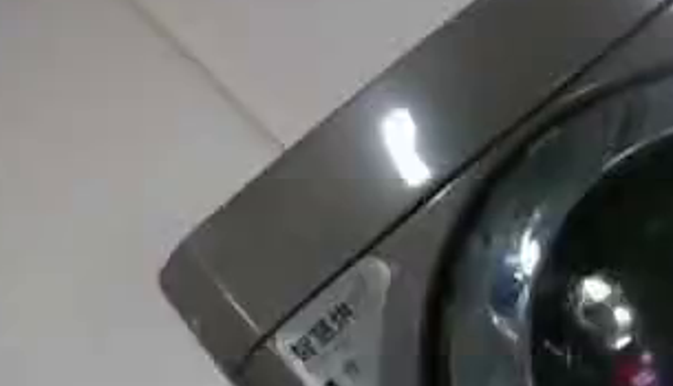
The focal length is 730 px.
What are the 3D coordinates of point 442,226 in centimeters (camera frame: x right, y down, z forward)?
(9.2, 3.1, 68.3)

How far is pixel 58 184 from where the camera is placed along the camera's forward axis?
1691 mm

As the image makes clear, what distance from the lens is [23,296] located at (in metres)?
1.54

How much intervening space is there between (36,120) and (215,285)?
1.32 m

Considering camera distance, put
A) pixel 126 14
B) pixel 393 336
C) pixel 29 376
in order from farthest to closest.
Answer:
pixel 126 14
pixel 29 376
pixel 393 336

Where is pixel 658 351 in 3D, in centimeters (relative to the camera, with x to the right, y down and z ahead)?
(26.9, 13.7, 65.8)

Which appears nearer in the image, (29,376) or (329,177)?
(329,177)

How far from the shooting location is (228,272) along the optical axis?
678 millimetres

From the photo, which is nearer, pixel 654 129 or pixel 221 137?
pixel 654 129

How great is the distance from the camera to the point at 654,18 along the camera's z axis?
76.1 cm

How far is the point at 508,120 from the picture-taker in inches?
28.31

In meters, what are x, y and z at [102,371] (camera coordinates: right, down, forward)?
(-0.488, 0.370, 1.440)

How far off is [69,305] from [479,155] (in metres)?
1.12

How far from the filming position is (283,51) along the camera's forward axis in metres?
1.83

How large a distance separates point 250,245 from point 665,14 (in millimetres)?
446

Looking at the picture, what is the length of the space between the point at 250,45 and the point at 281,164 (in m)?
1.19

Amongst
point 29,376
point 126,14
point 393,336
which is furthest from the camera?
point 126,14

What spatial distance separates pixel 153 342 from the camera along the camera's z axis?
1.47 m

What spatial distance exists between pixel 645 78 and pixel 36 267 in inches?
51.63

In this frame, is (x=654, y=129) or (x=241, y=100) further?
(x=241, y=100)

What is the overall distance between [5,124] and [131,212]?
1.538 feet

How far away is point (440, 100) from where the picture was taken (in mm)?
735

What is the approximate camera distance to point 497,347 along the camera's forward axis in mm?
642
